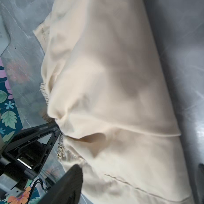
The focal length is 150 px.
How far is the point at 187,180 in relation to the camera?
132 mm

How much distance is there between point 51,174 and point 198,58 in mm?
604

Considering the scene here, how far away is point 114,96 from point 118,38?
0.047 meters

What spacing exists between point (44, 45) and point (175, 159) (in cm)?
30.8

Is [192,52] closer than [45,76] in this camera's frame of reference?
Yes

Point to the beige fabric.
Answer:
(110, 73)

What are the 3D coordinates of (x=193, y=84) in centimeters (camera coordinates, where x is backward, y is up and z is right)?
(-11.7, 1.4, 8.1)

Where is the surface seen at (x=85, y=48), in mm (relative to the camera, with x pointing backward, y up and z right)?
(-136, 45, -14)

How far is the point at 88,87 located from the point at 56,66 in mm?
93

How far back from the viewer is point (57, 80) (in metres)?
0.194

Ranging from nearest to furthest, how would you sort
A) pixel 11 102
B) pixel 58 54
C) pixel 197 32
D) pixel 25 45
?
pixel 197 32 → pixel 58 54 → pixel 25 45 → pixel 11 102

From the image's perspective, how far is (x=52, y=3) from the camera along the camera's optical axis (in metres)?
0.254

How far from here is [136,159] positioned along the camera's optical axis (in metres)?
0.148

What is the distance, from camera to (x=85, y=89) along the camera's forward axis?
0.520ft

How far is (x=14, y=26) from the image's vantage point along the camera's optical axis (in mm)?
426

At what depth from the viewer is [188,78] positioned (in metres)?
0.119

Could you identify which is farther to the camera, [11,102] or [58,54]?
[11,102]

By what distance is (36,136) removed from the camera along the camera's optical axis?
0.297 m
